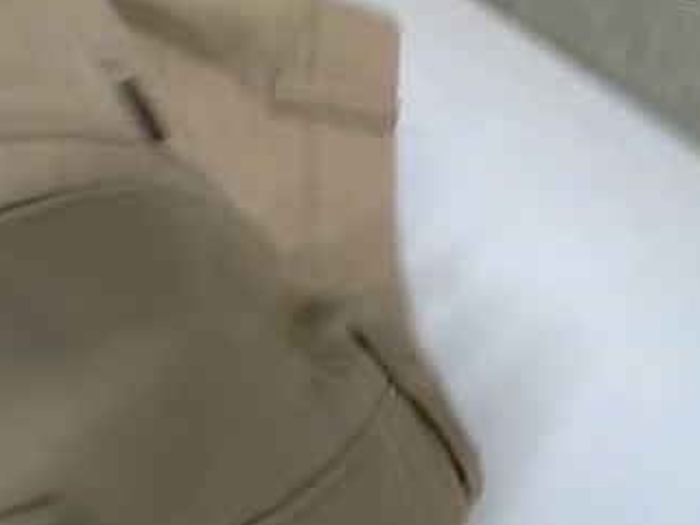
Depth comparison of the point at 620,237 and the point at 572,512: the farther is the point at 620,237.
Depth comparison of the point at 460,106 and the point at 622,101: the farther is the point at 622,101.
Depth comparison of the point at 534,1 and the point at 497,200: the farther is the point at 534,1.
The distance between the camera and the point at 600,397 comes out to 359 millimetres.
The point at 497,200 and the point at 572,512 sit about 186 millimetres from each other.
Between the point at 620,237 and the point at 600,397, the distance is 146 millimetres.
